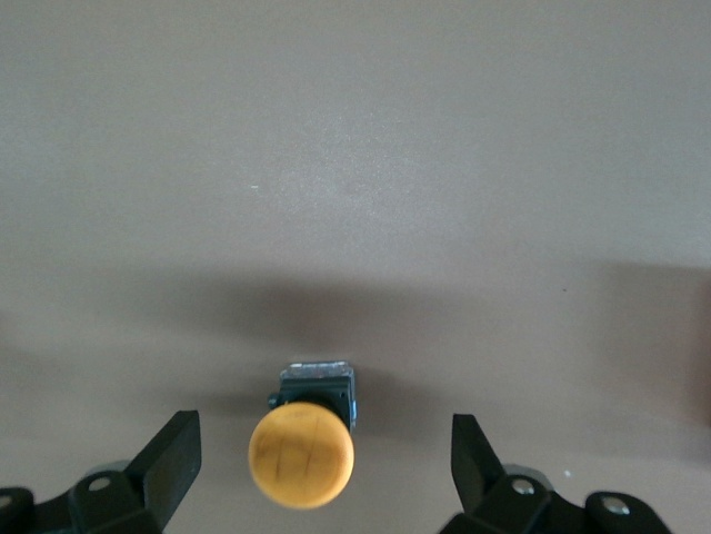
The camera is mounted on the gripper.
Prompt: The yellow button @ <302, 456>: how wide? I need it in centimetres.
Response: about 3.9 centimetres

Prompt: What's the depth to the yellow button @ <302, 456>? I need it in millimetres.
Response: about 156 millimetres

